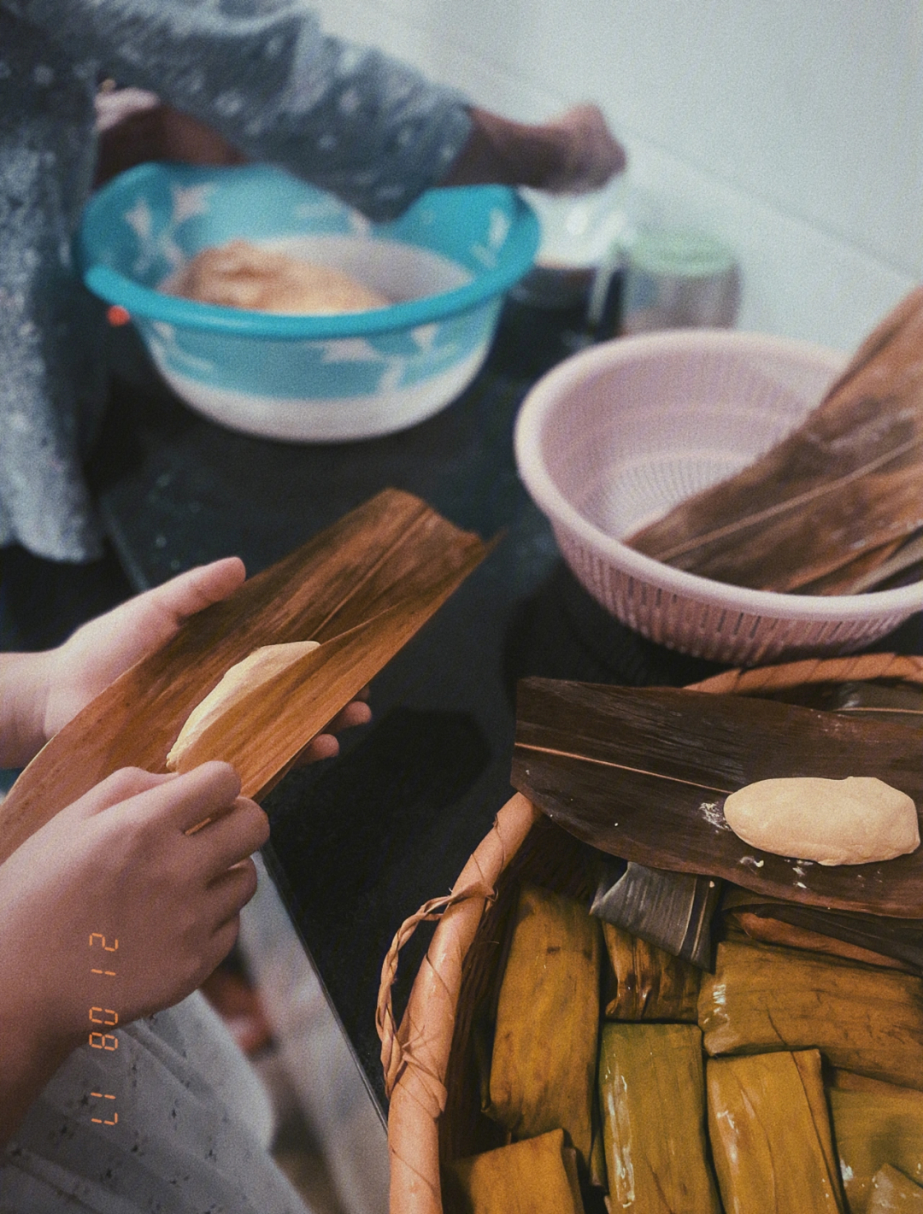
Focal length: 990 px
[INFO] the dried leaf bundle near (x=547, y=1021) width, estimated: 4.2 centimeters
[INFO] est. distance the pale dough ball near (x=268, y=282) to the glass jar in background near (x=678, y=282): 31.4 centimeters
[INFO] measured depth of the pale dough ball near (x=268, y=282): 71.0 centimeters
